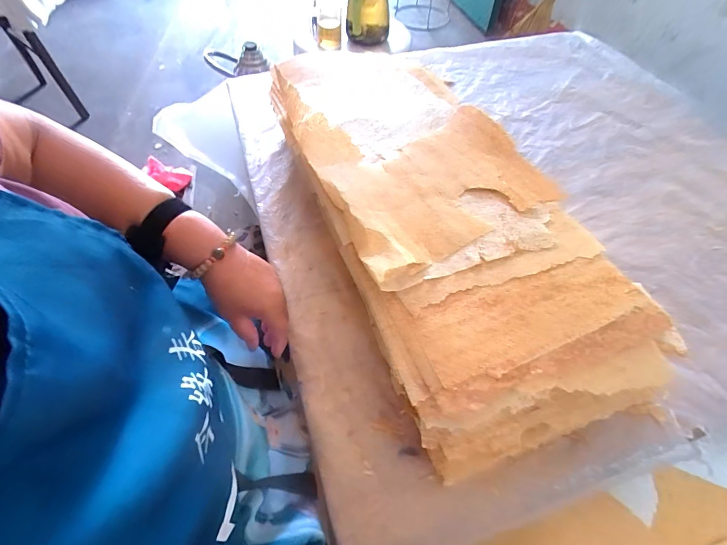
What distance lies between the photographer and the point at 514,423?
0.403 m

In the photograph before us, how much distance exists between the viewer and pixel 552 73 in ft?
3.121

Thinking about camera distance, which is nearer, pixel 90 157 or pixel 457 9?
pixel 90 157

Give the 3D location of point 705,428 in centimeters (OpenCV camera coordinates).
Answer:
(41.2, 18.7, 46.6)

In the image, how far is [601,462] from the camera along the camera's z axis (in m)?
0.447

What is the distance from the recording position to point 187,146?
1001mm

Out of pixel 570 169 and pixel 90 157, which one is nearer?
pixel 90 157

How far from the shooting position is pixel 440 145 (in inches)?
21.25

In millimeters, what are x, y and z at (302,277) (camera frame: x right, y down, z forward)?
(-94, 7, 582)

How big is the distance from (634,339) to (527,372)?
4.88 inches

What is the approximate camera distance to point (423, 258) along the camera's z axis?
1.427 feet

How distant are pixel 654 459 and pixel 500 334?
265mm

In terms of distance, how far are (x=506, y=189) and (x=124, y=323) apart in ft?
1.461

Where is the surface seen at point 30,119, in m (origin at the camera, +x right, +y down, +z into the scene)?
(-0.306, -0.141, 0.341)

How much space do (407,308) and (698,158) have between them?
2.370 ft

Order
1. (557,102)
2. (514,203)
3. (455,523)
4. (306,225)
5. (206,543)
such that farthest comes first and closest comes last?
(557,102) → (306,225) → (514,203) → (455,523) → (206,543)

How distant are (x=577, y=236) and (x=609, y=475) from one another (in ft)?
0.917

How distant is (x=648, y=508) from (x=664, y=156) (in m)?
0.621

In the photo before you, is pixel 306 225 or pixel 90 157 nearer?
pixel 90 157

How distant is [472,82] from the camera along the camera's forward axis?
0.905 metres

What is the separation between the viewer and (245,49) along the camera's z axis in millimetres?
1201

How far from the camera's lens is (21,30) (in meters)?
1.169

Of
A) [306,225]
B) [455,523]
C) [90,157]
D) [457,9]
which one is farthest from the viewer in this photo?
[457,9]
